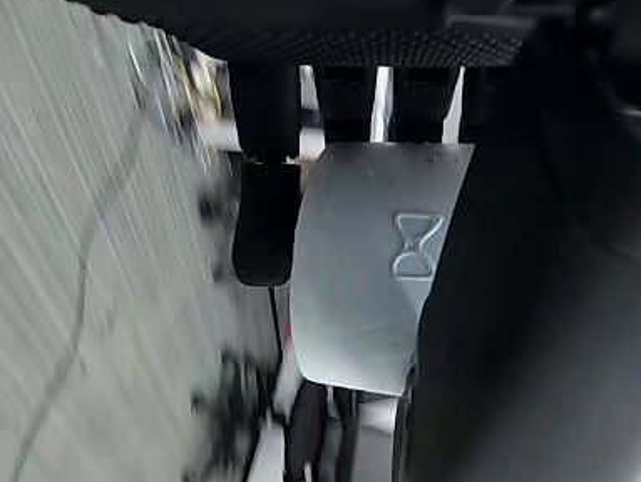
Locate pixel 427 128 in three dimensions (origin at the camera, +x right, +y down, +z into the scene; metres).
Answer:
(0.028, -0.030, 0.127)

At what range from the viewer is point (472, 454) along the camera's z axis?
6.6 centimetres

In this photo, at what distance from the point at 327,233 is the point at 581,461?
0.068 meters

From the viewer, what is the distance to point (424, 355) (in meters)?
0.071

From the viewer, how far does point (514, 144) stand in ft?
0.164

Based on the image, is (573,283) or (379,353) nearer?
(573,283)

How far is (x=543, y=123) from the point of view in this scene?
0.153 ft

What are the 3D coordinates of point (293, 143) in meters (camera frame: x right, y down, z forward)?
(-0.007, -0.027, 0.137)

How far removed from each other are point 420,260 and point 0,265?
4.064 feet

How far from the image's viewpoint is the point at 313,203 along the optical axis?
0.118 m

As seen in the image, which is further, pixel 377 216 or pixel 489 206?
pixel 377 216

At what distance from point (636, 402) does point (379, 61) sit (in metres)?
0.060

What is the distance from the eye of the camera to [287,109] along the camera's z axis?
0.418 ft

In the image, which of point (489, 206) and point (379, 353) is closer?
point (489, 206)

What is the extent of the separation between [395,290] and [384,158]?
0.033m

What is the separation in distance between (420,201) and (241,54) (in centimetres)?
4.8

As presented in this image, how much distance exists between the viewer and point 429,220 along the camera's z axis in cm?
10.6

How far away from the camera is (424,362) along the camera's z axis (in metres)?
0.072

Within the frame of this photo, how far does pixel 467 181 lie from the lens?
5.9 centimetres

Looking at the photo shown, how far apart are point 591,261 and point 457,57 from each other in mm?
40

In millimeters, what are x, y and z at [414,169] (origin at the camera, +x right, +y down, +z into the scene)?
(22, -17, 113)
